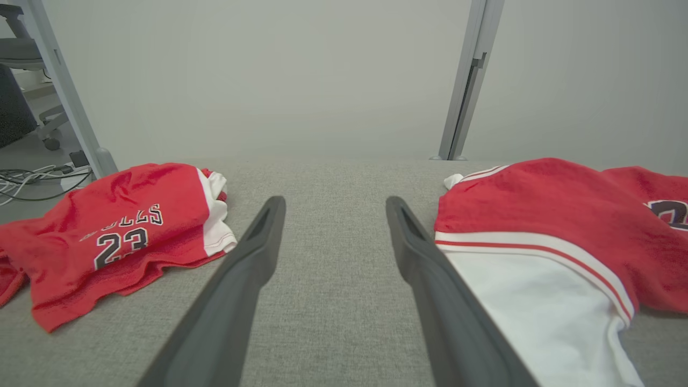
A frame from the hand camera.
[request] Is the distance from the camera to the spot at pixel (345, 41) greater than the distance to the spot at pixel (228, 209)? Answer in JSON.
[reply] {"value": true}
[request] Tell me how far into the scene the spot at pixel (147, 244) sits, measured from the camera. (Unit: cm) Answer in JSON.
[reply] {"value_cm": 21.4}
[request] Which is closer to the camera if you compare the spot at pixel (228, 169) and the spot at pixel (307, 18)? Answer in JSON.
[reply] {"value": "spot at pixel (228, 169)"}
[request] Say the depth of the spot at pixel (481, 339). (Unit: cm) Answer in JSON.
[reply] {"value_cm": 5.5}
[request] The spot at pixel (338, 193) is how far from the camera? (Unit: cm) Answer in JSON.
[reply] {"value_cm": 32.2}
